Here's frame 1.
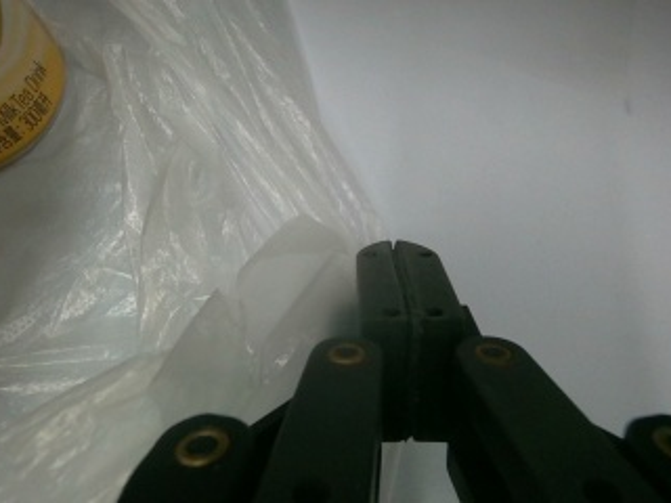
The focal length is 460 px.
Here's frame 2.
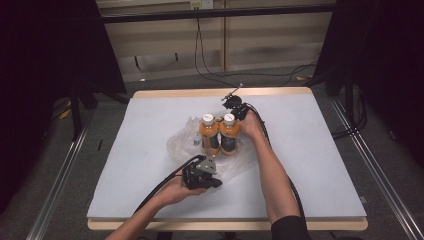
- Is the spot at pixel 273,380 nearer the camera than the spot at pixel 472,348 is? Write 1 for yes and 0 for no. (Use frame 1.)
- 0
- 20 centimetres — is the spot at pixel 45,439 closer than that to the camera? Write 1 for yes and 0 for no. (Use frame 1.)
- 1
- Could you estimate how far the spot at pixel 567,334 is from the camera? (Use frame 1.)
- ~11.3 centimetres
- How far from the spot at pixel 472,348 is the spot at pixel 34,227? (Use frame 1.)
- ~11.9 centimetres
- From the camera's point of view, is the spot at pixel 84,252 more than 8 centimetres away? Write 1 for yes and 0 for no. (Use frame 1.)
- 1
